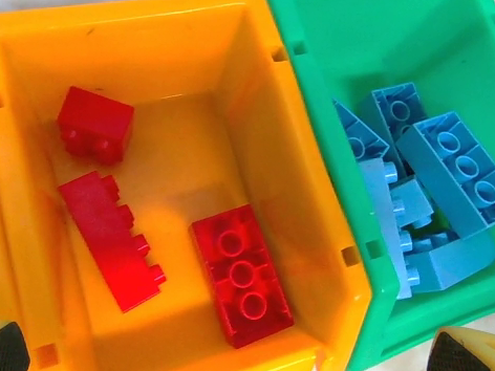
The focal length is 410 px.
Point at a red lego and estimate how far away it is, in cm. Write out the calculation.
Pixel: (254, 311)
Endpoints: (218, 214), (262, 336)
Span in pixels = sqrt((262 - 218)^2 + (336 - 214)^2) = 130 px
Actual span: about 6.3 cm
Depth = focal length * actual span / span in pixels = 410 * 6.3 / 130 = 19.9 cm
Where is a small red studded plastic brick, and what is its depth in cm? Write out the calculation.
Pixel: (95, 123)
Endpoints: (58, 115), (128, 139)
Span in pixels = sqrt((128 - 58)^2 + (139 - 115)^2) = 74 px
Actual span: about 3.4 cm
Depth = focal length * actual span / span in pixels = 410 * 3.4 / 74 = 18.8 cm
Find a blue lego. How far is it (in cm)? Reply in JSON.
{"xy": [475, 196], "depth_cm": 20.7}
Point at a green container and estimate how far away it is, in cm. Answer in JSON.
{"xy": [366, 31], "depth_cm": 23.2}
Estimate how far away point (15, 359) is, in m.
0.091
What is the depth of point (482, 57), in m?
0.210
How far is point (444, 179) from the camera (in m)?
0.210
